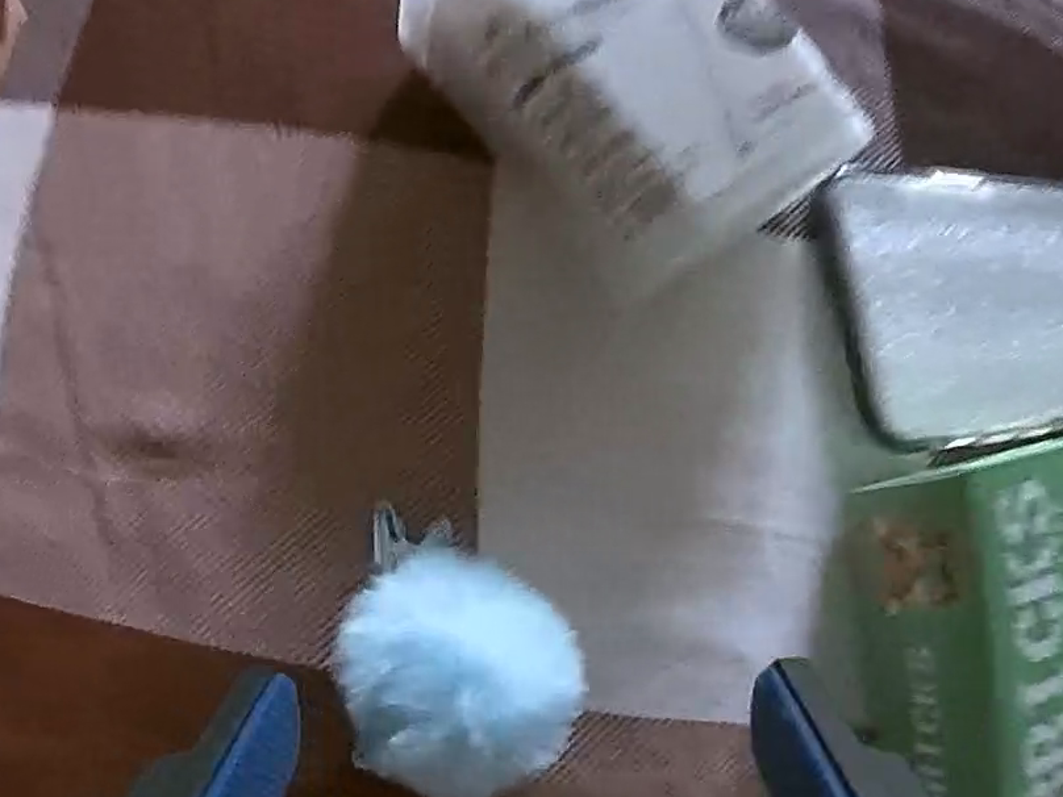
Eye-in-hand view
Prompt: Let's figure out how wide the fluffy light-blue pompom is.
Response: Approx. 1.6 in.

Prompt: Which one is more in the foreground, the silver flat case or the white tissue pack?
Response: The white tissue pack.

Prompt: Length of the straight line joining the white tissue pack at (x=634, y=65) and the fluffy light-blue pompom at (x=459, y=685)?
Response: Approx. 4.2 in.

